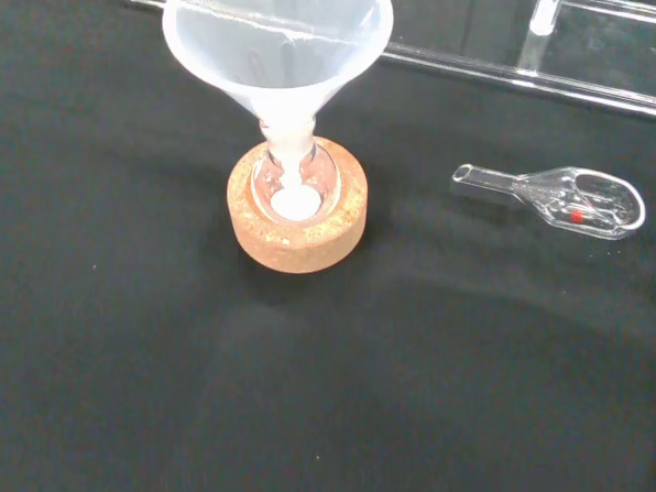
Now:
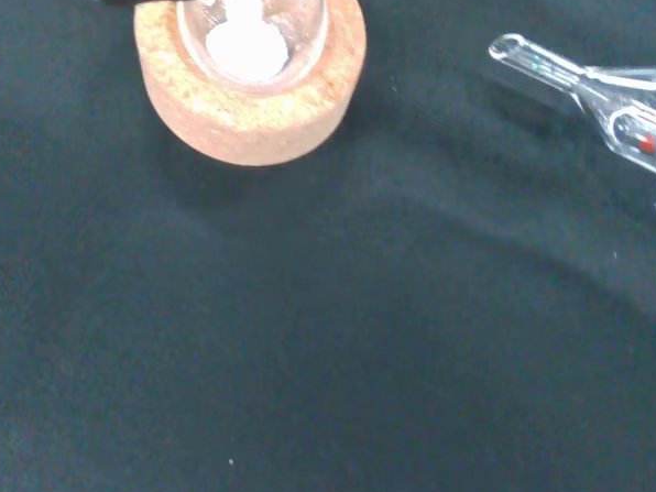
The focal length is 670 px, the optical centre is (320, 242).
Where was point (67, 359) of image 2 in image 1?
[209, 404]
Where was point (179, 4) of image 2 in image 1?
[252, 184]
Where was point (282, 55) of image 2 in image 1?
[317, 202]
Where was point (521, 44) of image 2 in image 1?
[471, 169]
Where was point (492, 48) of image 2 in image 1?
[454, 175]
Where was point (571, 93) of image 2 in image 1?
[512, 193]
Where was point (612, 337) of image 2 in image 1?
[571, 347]
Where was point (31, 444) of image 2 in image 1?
[193, 457]
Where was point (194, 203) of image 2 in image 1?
[274, 300]
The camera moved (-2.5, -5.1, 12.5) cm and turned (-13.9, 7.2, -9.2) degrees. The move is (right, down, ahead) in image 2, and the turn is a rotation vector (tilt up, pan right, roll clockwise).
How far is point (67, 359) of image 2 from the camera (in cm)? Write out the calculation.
Match in image 1: (209, 404)
Lens distortion: small
Without the rotation = (209, 404) rotated by (13.9, -7.2, 9.2) degrees = (112, 215)
Parallax in y = 215 - 359 = -144 px
Pixels from centre = 215 - 242 = -27 px
Depth = (focal length * move down - pixels from centre * move ahead) / parallax = (670 * (-5.1) - (-27) * 12.5) / (-144) = (-3417 - (-337.5)) / (-144) = -3079.5 / (-144) = 21.4 cm
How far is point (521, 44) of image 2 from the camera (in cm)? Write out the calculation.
Match in image 1: (471, 169)
Lens distortion: small
Without the rotation = (471, 169) rotated by (13.9, -7.2, 9.2) degrees = (413, 21)
Parallax in x = 413 - 521 = -108 px
Pixels from centre = 413 - 320 = 93 px
Depth = (focal length * move right - pixels from centre * move ahead) / parallax = (670 * (-2.5) - 93 * 12.5) / (-108) = (-1675 - 1162.5) / (-108) = -2837.5 / (-108) = 26.3 cm
